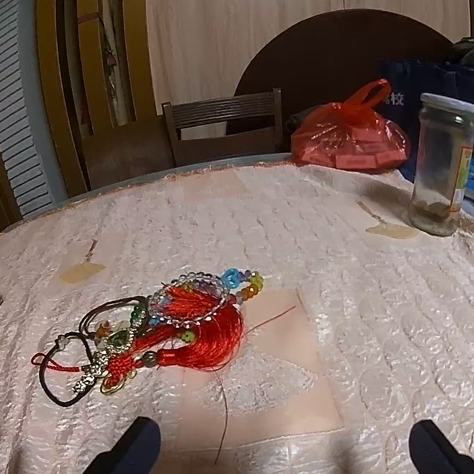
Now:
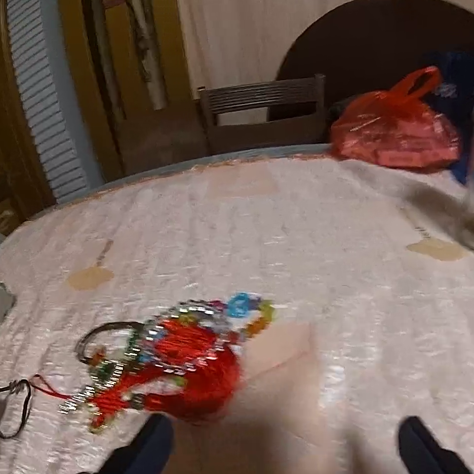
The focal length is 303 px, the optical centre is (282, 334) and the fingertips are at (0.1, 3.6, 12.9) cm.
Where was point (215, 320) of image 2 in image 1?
[215, 286]
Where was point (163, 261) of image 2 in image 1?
[152, 252]
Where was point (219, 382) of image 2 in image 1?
[225, 333]
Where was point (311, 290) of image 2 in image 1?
[291, 264]
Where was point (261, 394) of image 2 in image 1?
[262, 340]
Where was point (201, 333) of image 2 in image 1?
[203, 296]
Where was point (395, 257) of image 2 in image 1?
[358, 237]
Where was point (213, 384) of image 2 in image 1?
[220, 335]
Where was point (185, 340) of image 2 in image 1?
[191, 302]
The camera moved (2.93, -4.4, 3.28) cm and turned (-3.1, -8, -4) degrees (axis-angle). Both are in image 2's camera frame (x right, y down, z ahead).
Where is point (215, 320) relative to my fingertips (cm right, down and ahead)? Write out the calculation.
Match in image 1: (215, 286)
Lens distortion: small
Without the rotation = (215, 286) rotated by (3.1, 8, 4) degrees = (262, 267)
Disparity in y = 267 - 320 = -53 px
Pixels from centre = 267 - 334 = -67 px
Depth = (focal length * move down - pixels from centre * move ahead) / disparity = (303 * (-4.4) - (-67) * 3.28) / (-53) = (-1333.2 - (-219.76)) / (-53) = -1113.44 / (-53) = 21.0 cm
Right of the camera = (x - centre x) * depth / focal length = (215 - 282) * 21.0 / 303 = -4.6 cm
Down from the camera = (y - centre y) * depth / focal length = (320 - 334) * 21.0 / 303 = -1.0 cm
From the fingertips = (right, down, depth) - fingertips = (-4.6, -1.0, 21.0) - (0.1, 3.6, 12.9) = (-4.7, -4.6, 8.1) cm
Between the fingers? no
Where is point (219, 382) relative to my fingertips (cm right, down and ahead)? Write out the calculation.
Match in image 1: (225, 333)
Lens distortion: small
Without the rotation = (225, 333) rotated by (3.1, 8, 4) degrees = (269, 314)
Disparity in y = 314 - 382 = -68 px
Pixels from centre = 314 - 334 = -20 px
Depth = (focal length * move down - pixels from centre * move ahead) / disparity = (303 * (-4.4) - (-20) * 3.28) / (-68) = (-1333.2 - (-65.6)) / (-68) = -1267.6 / (-68) = 18.6 cm
Right of the camera = (x - centre x) * depth / focal length = (219 - 282) * 18.6 / 303 = -3.9 cm
Down from the camera = (y - centre y) * depth / focal length = (382 - 334) * 18.6 / 303 = 2.9 cm
From the fingertips = (right, down, depth) - fingertips = (-3.9, 2.9, 18.6) - (0.1, 3.6, 12.9) = (-4.0, -0.7, 5.7) cm
Between the fingers? no
